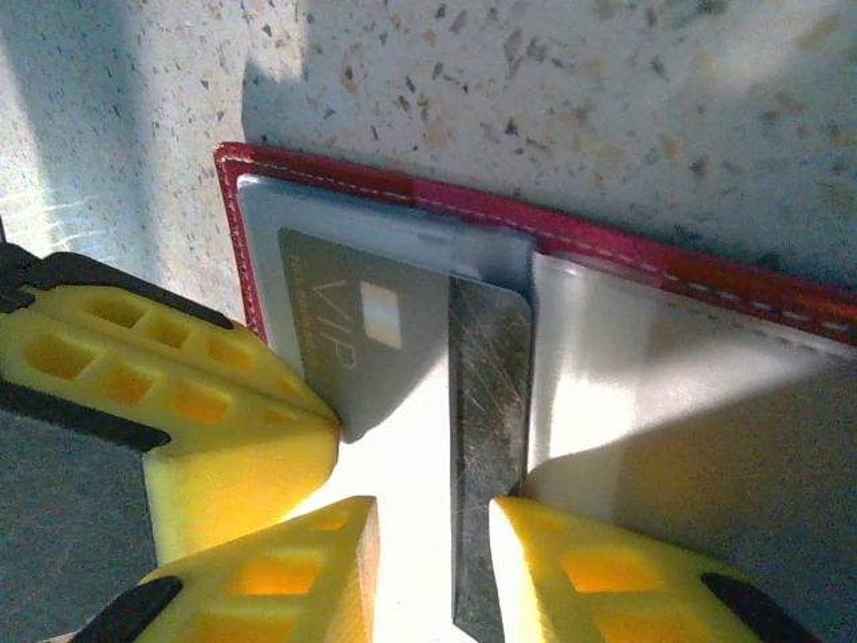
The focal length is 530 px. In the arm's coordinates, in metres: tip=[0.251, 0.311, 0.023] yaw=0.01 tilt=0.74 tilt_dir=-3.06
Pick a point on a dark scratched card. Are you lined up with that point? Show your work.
Dark scratched card: pixel (489, 389)
Spot straight below the gripper: (461, 500)
Offset right in the picture ≈ 0.004 m
Offset up in the picture ≈ 0.028 m
Picture right, in the arm's axes = (cos(yaw), sin(yaw)) = (cos(0.01), sin(0.01)) = (1.000, 0.010)
Picture up, in the arm's axes = (-sin(yaw), cos(yaw)) = (-0.010, 1.000)
Move = offset right × picture right + offset up × picture up = 0.004 × (1.000, 0.010) + 0.028 × (-0.010, 1.000) = (0.004, 0.028) m
Goal = tip + move = (0.251, 0.311) + (0.004, 0.028) = (0.255, 0.339) m
Distance to move = √(0.004² + 0.028²) = 0.028 m
Lined up (within 0.02 m)? 0.028 ≥ 0.02, so no
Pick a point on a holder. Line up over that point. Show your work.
Holder: pixel (603, 247)
Spot straight below the gripper: (461, 500)
Offset right in the picture ≈ 0.018 m
Offset up in the picture ≈ 0.053 m
Picture right, in the arm's axes = (cos(yaw), sin(yaw)) = (cos(0.01), sin(0.01)) = (1.000, 0.010)
Picture up, in the arm's axes = (-sin(yaw), cos(yaw)) = (-0.010, 1.000)
Move = offset right × picture right + offset up × picture up = 0.018 × (1.000, 0.010) + 0.053 × (-0.010, 1.000) = (0.017, 0.053) m
Goal = tip + move = (0.251, 0.311) + (0.017, 0.053) = (0.268, 0.364) m
Distance to move = √(0.017² + 0.053²) = 0.056 m
Lined up already (within 0.02 m)? 0.056 ≥ 0.02, so no
